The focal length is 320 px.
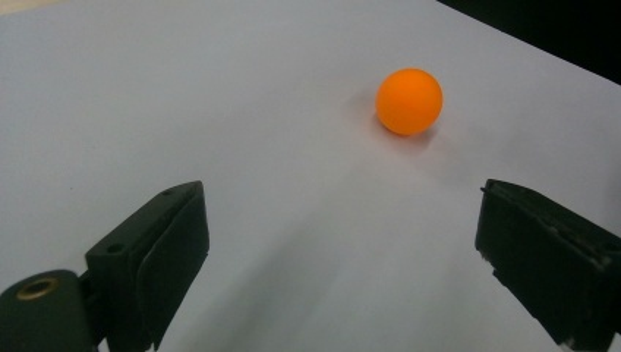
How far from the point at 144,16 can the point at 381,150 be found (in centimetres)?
20.7

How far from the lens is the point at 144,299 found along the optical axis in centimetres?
6.0

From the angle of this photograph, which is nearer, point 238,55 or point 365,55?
point 238,55

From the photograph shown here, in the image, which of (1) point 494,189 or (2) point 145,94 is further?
(2) point 145,94

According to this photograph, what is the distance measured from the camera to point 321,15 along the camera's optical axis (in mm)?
284

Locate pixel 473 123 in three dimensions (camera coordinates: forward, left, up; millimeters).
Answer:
(224, -115, 37)

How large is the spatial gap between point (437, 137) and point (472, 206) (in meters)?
0.053

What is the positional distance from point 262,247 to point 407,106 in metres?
0.112

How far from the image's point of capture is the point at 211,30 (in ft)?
0.803

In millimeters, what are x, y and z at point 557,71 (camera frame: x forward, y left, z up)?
(287, -224, 96)

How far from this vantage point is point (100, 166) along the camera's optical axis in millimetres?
159

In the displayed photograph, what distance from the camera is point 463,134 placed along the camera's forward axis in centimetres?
21.6

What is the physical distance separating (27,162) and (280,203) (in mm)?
125

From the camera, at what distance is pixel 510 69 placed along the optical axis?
0.907ft

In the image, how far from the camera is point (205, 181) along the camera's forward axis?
6.43 inches

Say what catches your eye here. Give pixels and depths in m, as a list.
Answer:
- loose orange ball (409, 101): 0.181 m

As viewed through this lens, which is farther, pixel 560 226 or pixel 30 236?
pixel 30 236

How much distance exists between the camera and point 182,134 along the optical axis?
0.179 m
